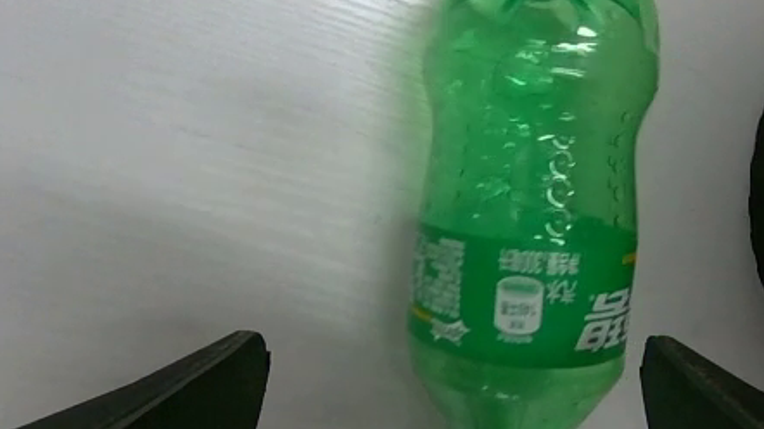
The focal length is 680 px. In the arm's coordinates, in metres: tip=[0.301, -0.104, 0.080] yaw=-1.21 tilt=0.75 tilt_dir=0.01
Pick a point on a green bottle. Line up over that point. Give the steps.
Green bottle: pixel (543, 66)
Going straight down, the gripper lands at: (424, 321)
Offset right in the image ≈ 0.025 m
Offset up in the image ≈ 0.061 m
Image right, in the arm's axes = (cos(yaw), sin(yaw)) = (cos(-1.21), sin(-1.21)) = (0.353, -0.936)
Image up, in the arm's axes = (-sin(yaw), cos(yaw)) = (0.936, 0.353)
Move = offset right × image right + offset up × image up = 0.025 × (0.353, -0.936) + 0.061 × (0.936, 0.353) = (0.066, -0.002) m
Goal = tip + move = (0.301, -0.104) + (0.066, -0.002) = (0.367, -0.106) m
Distance to move = √(0.066² + (-0.002)²) = 0.066 m
Lined up already (within 0.02 m)? 0.066 ≥ 0.02, so no
